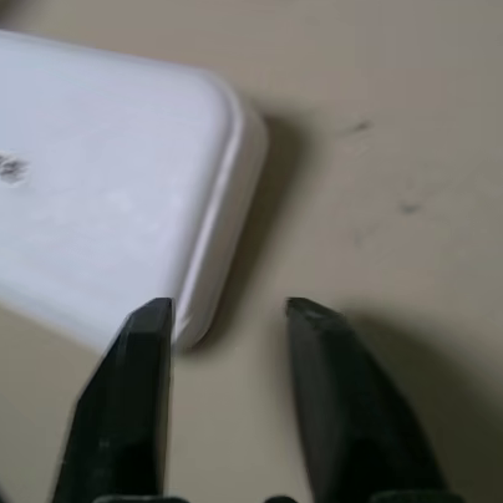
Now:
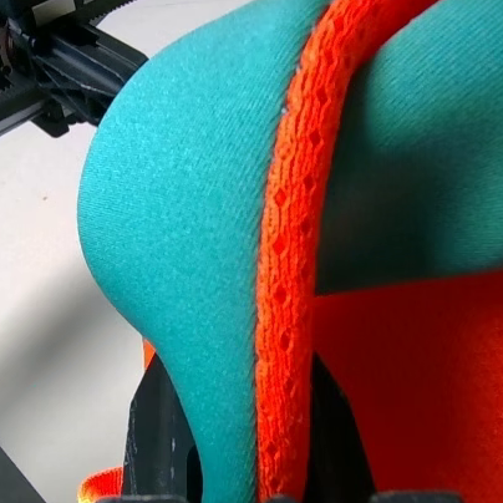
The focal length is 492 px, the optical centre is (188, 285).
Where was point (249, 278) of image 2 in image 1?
moved
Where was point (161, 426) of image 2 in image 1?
on the gripper
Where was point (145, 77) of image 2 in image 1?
out of view
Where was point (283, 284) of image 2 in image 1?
moved
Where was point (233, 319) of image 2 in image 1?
moved
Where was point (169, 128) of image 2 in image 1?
out of view
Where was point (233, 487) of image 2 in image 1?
moved
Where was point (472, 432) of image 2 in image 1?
out of view
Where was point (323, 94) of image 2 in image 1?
out of view
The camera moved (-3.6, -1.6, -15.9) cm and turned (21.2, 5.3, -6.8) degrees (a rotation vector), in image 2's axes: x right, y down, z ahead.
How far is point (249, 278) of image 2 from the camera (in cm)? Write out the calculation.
Same point in image 1: it moved, so can't triangulate
Depth ≈ 7.0 cm
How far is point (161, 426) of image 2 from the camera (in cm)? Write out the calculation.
Same point in image 1: it moves with the camera, so can't triangulate
Depth ≈ 8.0 cm
